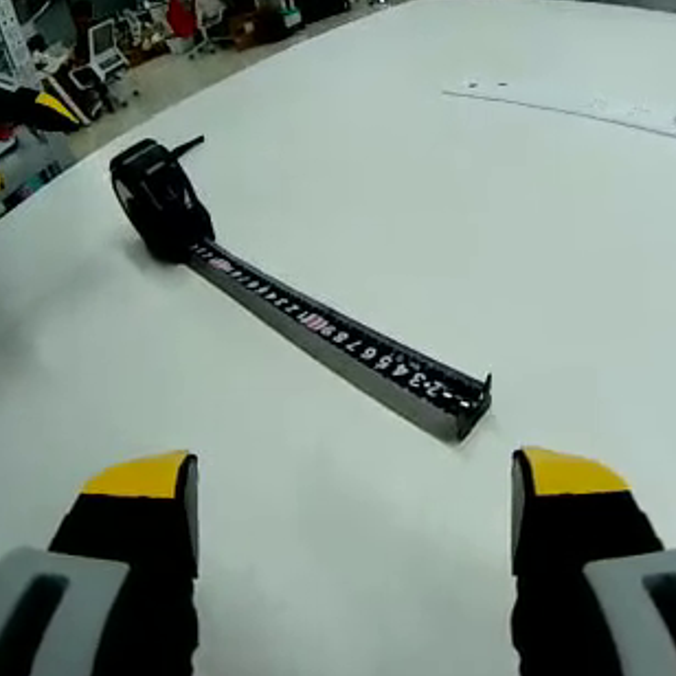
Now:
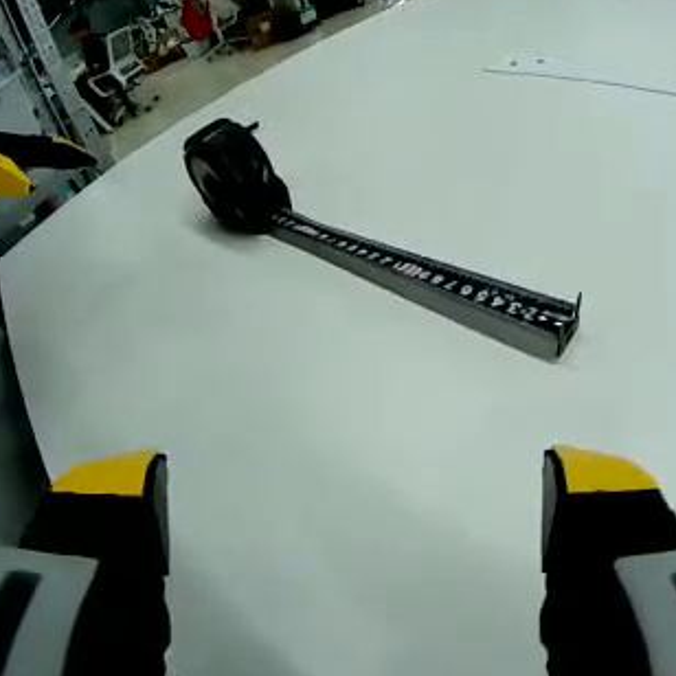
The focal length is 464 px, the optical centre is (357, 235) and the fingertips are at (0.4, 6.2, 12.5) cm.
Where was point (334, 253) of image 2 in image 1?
[245, 293]
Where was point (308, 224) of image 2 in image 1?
[224, 258]
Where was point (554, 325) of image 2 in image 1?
[458, 406]
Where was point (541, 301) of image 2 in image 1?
[447, 376]
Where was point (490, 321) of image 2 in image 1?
[391, 392]
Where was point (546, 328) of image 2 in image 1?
[448, 409]
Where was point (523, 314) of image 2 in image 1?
[426, 389]
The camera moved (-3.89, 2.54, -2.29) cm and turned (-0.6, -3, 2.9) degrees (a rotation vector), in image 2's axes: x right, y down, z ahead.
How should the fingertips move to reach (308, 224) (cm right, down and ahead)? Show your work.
In image 1: (224, 258)
Lens distortion: small
Without the rotation = (224, 258) rotated by (0.6, 3, -2.9) degrees = (251, 259)
Parallax in x = 251 - 308 = -57 px
Pixels from centre = 251 - 357 = -106 px
Depth = (focal length × move right - pixels from centre × move ahead) / parallax = (464 × (-3.89) - (-106) × (-2.29)) / (-57) = (-1804.96 - 242.74) / (-57) = -2047.7 / (-57) = 35.9 cm
Right of the camera = (x - centre x) × depth / focal length = (308 - 357) × 35.9 / 464 = -3.8 cm
Down from the camera = (y - centre y) × depth / focal length = (224 - 235) × 35.9 / 464 = -0.9 cm
From the fingertips = (right, down, depth) - fingertips = (-3.8, -0.9, 35.9) - (0.4, 6.2, 12.5) = (-4.2, -7.1, 23.4) cm
Is that point where the fingertips would close? no
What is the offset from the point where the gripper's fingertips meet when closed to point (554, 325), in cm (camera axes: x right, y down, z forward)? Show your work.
In image 1: (458, 406)
Lens distortion: large, but it has little effect on this depth
Without the rotation = (458, 406) rotated by (0.6, 3, -2.9) degrees = (492, 397)
Parallax in y = 397 - 325 = 72 px
Pixels from centre = 397 - 235 = 162 px
Depth = (focal length × move down - pixels from centre × move ahead) / parallax = (464 × 2.54 - 162 × (-2.29)) / 72 = (1178.56 - (-370.98)) / 72 = 1549.54 / 72 = 21.5 cm
Right of the camera ≈ 9.8 cm
Down from the camera ≈ 4.5 cm
From the fingertips = (right, down, depth) - fingertips = (9.8, 4.5, 21.5) - (0.4, 6.2, 12.5) = (9.4, -1.7, 9.0) cm
Is that point where the fingertips would close? no
